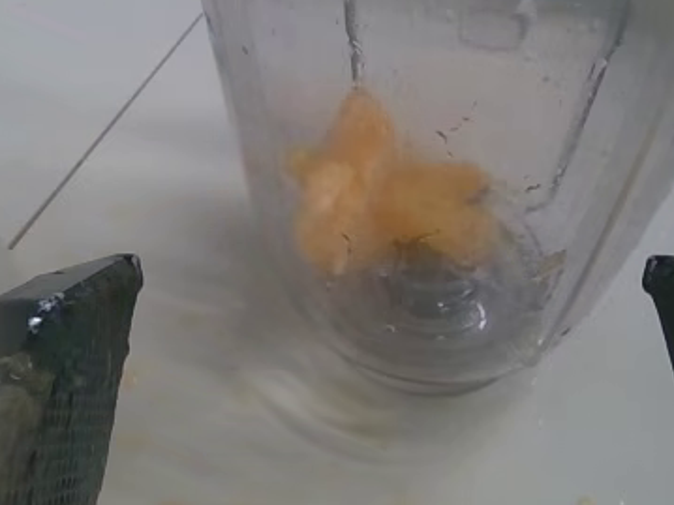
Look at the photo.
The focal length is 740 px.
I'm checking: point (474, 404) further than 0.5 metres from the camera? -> No.
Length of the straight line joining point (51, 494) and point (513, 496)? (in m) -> 0.16 metres.
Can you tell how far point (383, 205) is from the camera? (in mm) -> 195 millimetres.
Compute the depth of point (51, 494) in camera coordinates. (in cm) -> 7 centimetres.
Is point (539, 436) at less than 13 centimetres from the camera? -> No.
